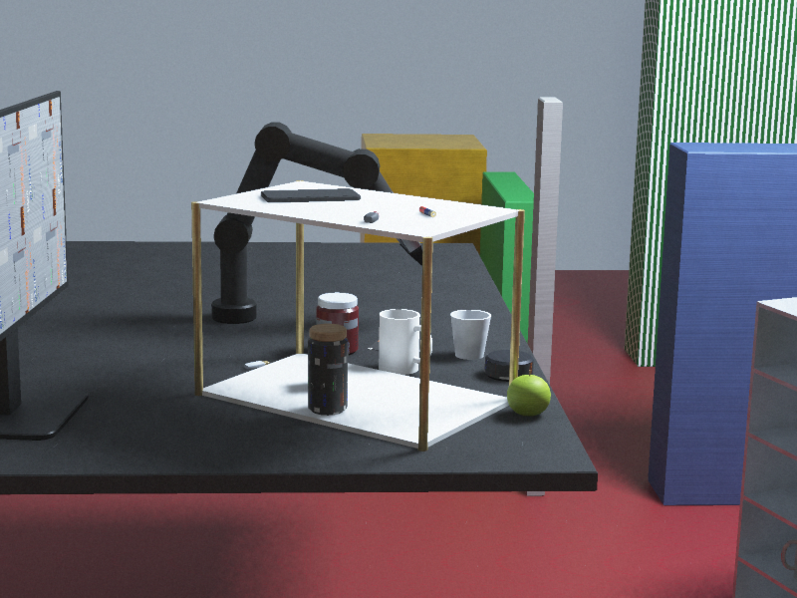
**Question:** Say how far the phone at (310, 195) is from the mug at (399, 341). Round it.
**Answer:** They're about 1 ft apart.

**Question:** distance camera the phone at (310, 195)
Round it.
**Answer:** Estimated at 8 ft.

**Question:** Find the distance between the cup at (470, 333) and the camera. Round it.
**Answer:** Approximately 8 ft.

